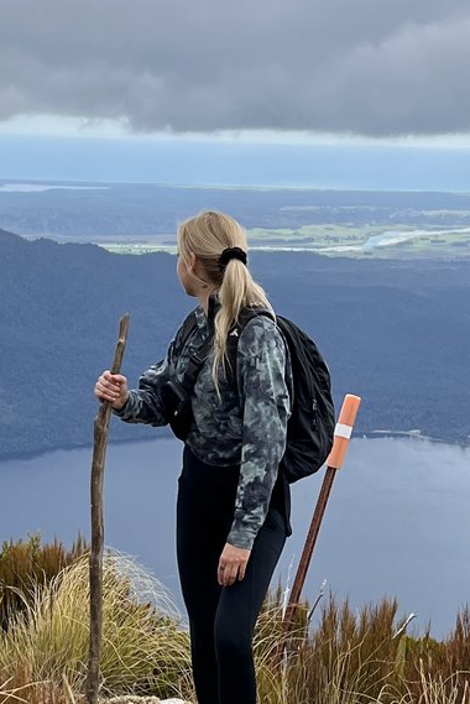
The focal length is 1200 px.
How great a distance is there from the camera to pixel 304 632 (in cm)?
476

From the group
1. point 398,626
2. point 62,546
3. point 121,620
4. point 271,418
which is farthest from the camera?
point 62,546

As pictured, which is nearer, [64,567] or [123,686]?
[123,686]

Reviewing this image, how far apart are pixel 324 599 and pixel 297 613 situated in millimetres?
133

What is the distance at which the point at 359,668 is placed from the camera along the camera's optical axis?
4.39 meters

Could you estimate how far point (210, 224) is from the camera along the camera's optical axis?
11.5 feet

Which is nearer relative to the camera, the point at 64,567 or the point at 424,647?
the point at 424,647

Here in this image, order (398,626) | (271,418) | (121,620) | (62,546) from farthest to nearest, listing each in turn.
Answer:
(62,546) > (121,620) > (398,626) > (271,418)

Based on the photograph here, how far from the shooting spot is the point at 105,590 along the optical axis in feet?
19.3

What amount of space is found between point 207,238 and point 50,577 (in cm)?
385

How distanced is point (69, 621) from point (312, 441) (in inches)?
93.6

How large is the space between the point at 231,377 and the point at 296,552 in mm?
2410

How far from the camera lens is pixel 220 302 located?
11.3ft

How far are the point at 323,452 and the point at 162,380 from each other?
0.53m

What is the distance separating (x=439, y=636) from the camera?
6663mm

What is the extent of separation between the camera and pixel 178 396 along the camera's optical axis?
3581 mm

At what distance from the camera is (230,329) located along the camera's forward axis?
3.46m

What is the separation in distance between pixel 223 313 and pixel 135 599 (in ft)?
10.5

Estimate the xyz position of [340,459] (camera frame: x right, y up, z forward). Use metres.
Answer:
(0.48, -0.49, 5.38)

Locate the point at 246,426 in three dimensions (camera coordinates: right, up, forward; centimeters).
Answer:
(3, -21, 333)

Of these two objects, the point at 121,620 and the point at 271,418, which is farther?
the point at 121,620

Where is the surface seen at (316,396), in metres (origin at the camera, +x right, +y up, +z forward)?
(0.24, -0.13, 3.57)

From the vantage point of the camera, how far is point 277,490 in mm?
3545
